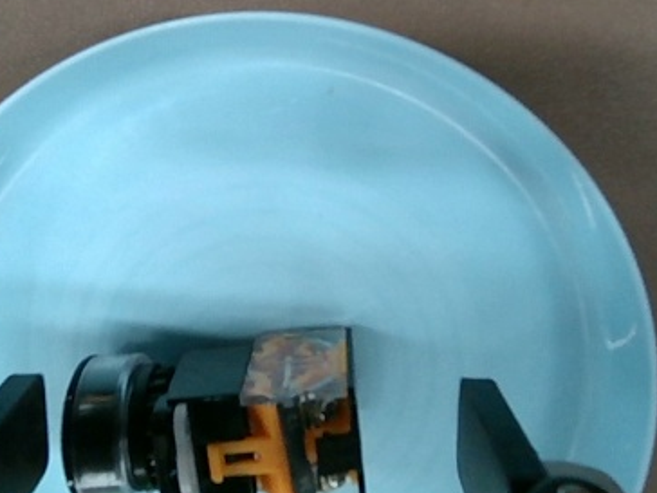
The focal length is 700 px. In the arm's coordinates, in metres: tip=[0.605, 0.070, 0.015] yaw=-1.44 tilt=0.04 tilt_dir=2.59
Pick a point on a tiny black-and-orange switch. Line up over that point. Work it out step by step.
Tiny black-and-orange switch: pixel (255, 454)
Spot straight below the gripper: (252, 416)
Offset right in the image ≈ 0.002 m
Offset up in the image ≈ -0.002 m
Image right, in the arm's axes = (cos(yaw), sin(yaw)) = (cos(-1.44), sin(-1.44)) = (0.130, -0.991)
Image up, in the arm's axes = (-sin(yaw), cos(yaw)) = (0.991, 0.130)
Move = offset right · image right + offset up · image up = 0.002 · (0.130, -0.991) + (-0.002) · (0.991, 0.130) = (-0.002, -0.002) m
Goal = tip + move = (0.605, 0.070) + (-0.002, -0.002) = (0.603, 0.068) m
Distance to move = √((-0.002)² + (-0.002)²) = 0.003 m
Lined up to begin with (within 0.02 m)? 0.003 < 0.02, so yes
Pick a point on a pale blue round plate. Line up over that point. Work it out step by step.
Pale blue round plate: pixel (255, 165)
Spot straight below the gripper: (252, 416)
Offset right in the image ≈ 0.001 m
Offset up in the image ≈ 0.058 m
Image right, in the arm's axes = (cos(yaw), sin(yaw)) = (cos(-1.44), sin(-1.44)) = (0.130, -0.991)
Image up, in the arm's axes = (-sin(yaw), cos(yaw)) = (0.991, 0.130)
Move = offset right · image right + offset up · image up = 0.001 · (0.130, -0.991) + 0.058 · (0.991, 0.130) = (0.058, 0.007) m
Goal = tip + move = (0.605, 0.070) + (0.058, 0.007) = (0.663, 0.077) m
Distance to move = √(0.058² + 0.007²) = 0.058 m
Lined up to begin with (within 0.02 m)? 0.058 ≥ 0.02, so no
